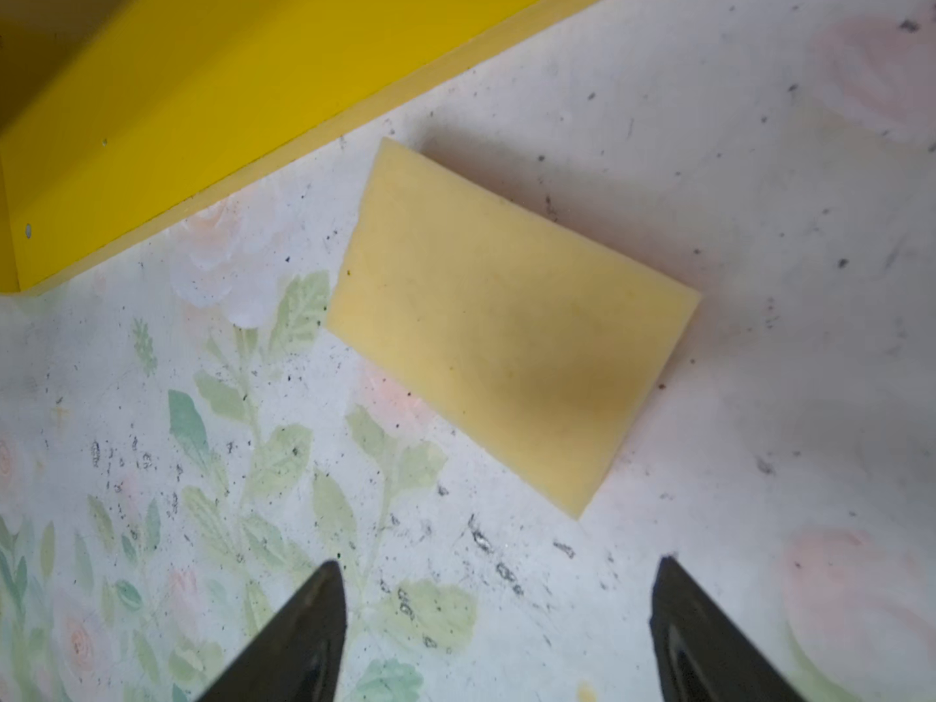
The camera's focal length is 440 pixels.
Input: You're looking through the wrist camera. How would you move to aim straight at the loose sponge in cm? Roughly is fine. Number only. Count right and down as positive.
Output: [+0, -3]
